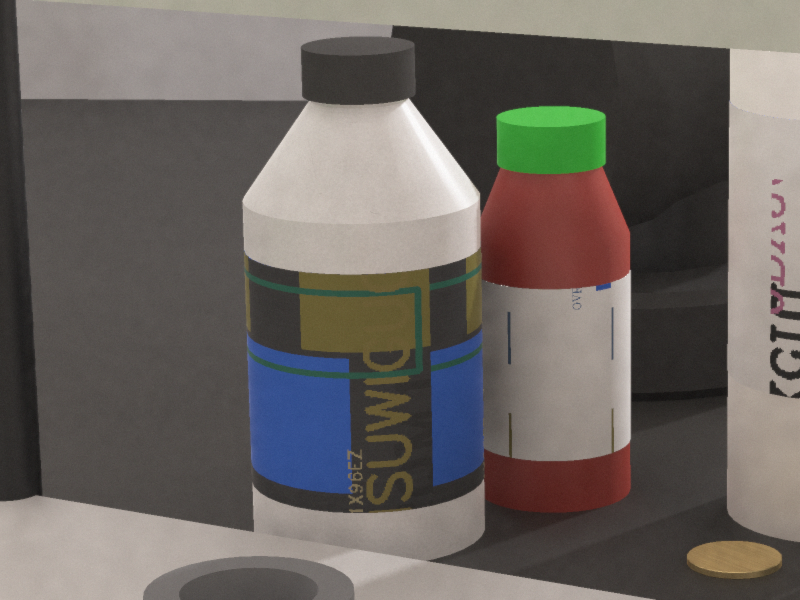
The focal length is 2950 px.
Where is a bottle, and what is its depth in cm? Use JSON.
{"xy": [555, 317], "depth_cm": 80.4}
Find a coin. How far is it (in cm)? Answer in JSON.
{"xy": [734, 560], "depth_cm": 77.1}
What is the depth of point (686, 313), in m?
0.91
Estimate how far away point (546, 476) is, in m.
0.82
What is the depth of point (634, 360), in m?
0.91
